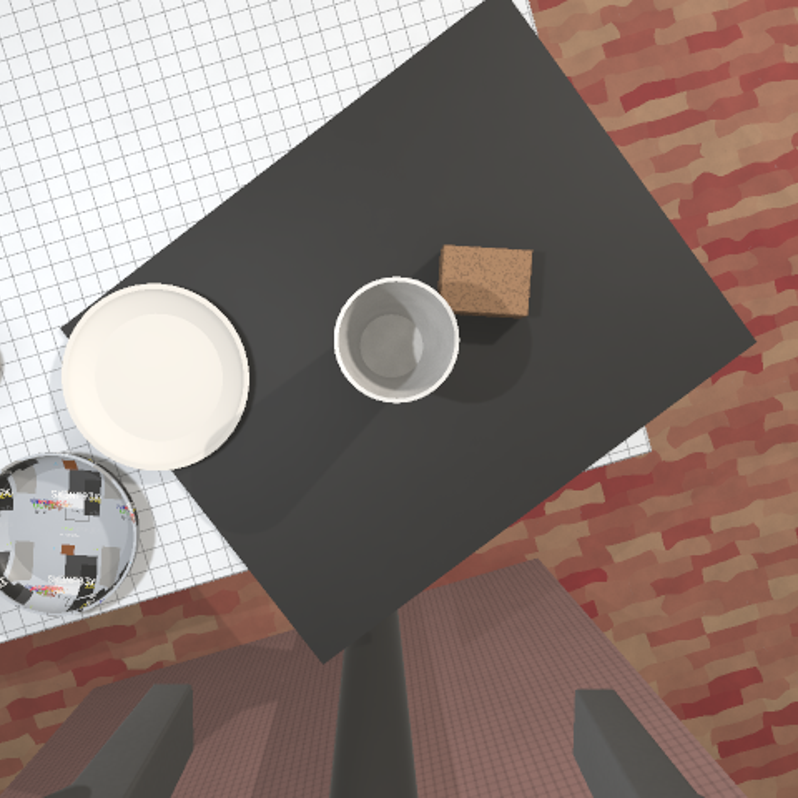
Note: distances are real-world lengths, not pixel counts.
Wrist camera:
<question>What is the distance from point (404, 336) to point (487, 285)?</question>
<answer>Approx. 8.2 cm</answer>
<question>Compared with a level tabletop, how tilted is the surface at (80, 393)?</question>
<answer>Approx. 23°</answer>
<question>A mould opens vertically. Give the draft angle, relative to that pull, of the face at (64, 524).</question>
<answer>Approx. 90°</answer>
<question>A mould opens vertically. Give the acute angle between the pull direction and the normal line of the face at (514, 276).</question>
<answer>Approx. 0°</answer>
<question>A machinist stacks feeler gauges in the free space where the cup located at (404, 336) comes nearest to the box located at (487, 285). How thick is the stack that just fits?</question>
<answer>Approx. 1.5 cm</answer>
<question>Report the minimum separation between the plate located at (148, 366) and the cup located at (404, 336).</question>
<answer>Approx. 9.2 cm</answer>
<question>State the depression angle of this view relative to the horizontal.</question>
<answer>Approx. 86°</answer>
